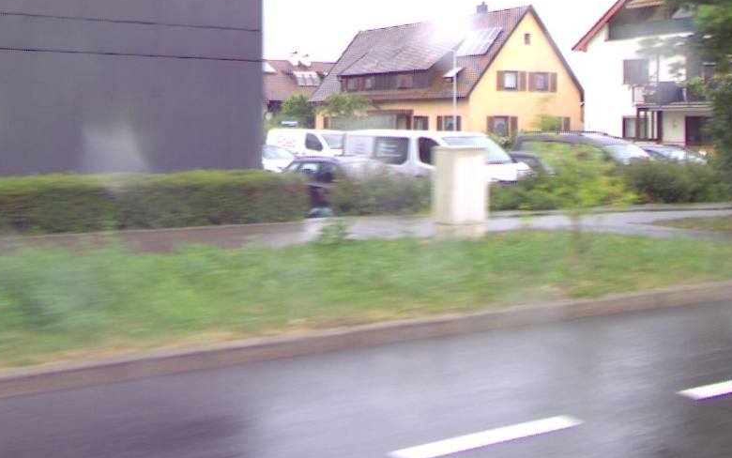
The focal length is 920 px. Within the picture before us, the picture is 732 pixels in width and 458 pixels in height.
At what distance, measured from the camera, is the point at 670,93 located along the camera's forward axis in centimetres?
4507

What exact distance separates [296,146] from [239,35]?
18.3 meters

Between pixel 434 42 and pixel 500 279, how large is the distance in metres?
53.2

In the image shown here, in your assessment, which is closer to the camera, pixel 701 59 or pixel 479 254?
pixel 479 254

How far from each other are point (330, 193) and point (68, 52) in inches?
201

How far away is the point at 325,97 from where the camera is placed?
5868cm

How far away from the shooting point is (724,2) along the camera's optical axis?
1213 cm

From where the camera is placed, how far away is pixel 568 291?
738 cm

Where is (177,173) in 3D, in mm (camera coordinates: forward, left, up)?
(12736, 2648, 727)

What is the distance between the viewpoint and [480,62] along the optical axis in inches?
2162

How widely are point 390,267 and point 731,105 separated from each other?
28.7 feet

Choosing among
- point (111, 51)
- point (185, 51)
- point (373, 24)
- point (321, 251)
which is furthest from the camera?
point (373, 24)

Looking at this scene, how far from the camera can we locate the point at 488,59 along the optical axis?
182 feet

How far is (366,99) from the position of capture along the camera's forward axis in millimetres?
63192

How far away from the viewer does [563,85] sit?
2314 inches

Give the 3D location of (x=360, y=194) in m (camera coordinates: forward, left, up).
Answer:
(15.67, 0.13, 0.55)

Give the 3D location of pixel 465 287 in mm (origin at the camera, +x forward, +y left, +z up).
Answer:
(7159, -703, -405)

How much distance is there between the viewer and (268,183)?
1371 centimetres

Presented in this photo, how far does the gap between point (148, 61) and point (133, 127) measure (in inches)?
39.0

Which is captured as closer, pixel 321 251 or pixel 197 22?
pixel 321 251

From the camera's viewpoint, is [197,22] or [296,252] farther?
[197,22]

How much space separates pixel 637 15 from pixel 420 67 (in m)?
14.3

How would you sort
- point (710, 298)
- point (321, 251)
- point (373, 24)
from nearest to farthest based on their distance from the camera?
point (710, 298) < point (321, 251) < point (373, 24)
